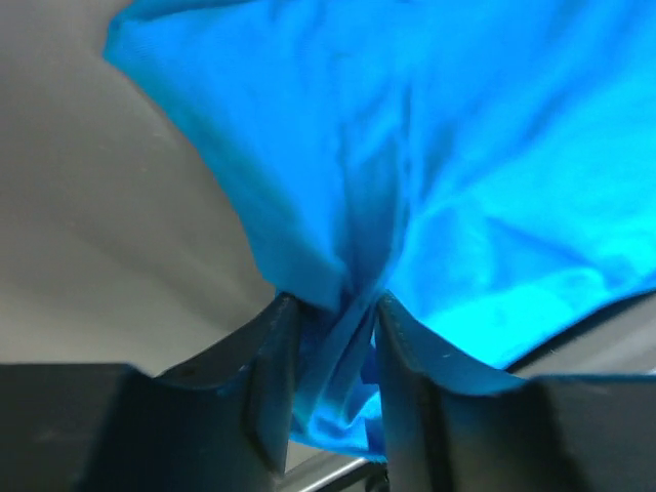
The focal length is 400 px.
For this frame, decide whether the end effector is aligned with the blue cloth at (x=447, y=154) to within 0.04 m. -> nope
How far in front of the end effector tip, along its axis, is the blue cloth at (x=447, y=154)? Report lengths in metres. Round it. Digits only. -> 0.05
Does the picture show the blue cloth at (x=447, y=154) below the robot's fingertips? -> nope
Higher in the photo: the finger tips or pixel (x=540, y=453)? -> the finger tips
